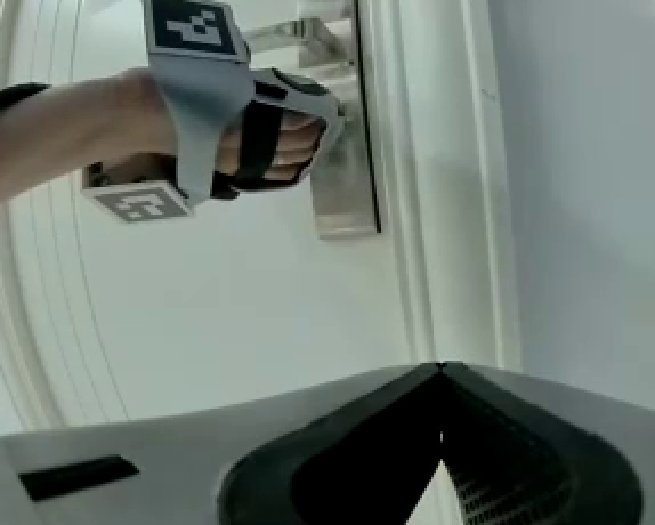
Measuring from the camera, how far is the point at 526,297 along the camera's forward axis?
287 mm

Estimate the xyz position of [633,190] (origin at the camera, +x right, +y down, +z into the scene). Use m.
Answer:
(0.273, -0.056, 0.226)

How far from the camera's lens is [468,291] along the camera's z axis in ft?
0.95

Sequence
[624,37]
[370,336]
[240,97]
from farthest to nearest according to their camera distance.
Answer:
[370,336] > [624,37] > [240,97]

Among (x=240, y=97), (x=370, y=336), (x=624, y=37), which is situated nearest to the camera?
(x=240, y=97)

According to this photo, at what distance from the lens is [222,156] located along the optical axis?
20.9cm

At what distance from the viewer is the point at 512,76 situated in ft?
0.80

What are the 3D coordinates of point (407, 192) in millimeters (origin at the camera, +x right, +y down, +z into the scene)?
(70, -62, 302)

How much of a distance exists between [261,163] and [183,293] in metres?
0.31

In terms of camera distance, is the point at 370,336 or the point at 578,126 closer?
the point at 578,126

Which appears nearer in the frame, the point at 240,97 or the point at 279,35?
the point at 240,97

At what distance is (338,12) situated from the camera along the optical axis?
1.023ft

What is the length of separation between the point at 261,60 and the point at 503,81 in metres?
0.27

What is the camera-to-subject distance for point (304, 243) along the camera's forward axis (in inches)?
15.26

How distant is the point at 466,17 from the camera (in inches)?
8.92

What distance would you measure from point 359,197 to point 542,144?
0.19 metres

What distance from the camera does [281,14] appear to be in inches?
13.43

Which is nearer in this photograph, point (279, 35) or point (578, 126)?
point (578, 126)

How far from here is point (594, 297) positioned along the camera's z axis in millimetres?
263

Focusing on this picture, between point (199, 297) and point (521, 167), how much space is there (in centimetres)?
40.9

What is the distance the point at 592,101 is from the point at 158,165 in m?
0.34

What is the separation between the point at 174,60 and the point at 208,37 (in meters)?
0.03

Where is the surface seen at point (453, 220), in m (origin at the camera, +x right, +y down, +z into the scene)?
(0.106, -0.035, 0.281)
